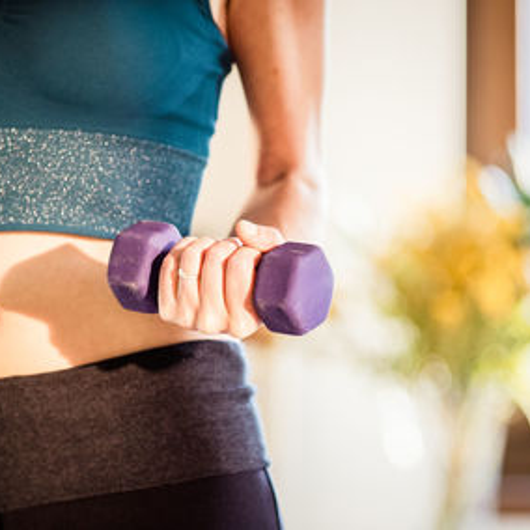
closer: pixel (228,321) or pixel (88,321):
Pixel (228,321).
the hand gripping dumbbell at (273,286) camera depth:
850 mm.
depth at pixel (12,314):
1064 mm.
